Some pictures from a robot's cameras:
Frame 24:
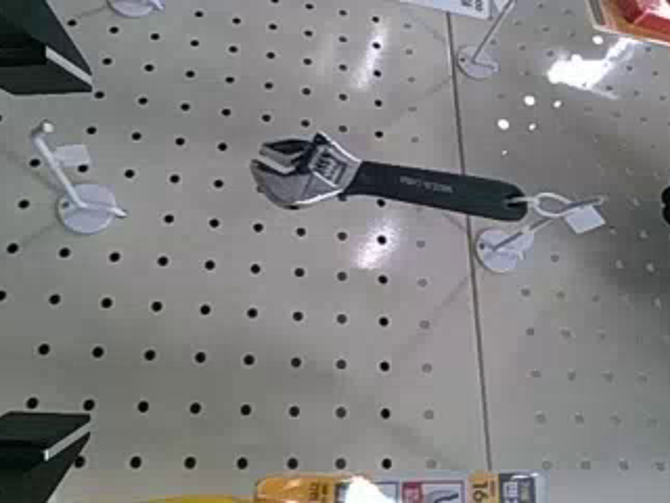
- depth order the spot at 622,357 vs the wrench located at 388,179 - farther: the spot at 622,357
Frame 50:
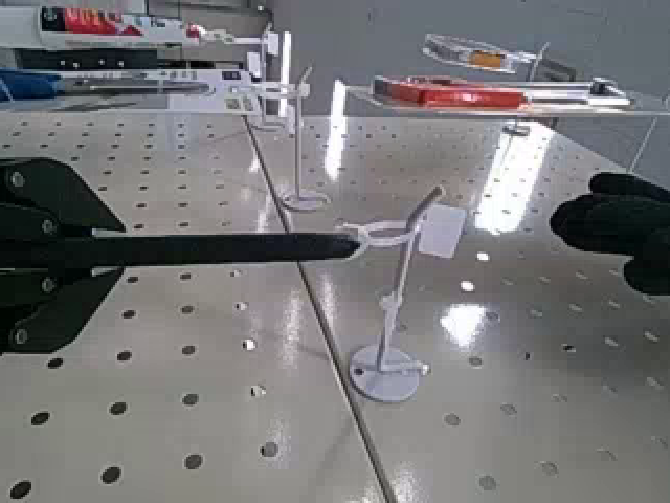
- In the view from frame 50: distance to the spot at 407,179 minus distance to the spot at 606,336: 15.0 centimetres
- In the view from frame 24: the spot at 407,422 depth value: 28.5 centimetres
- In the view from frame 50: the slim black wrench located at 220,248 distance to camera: 13.1 centimetres
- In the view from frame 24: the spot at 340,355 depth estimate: 28.7 centimetres
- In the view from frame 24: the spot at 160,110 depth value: 31.0 centimetres
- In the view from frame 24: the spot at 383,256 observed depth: 31.8 centimetres
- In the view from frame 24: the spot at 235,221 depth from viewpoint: 29.8 centimetres
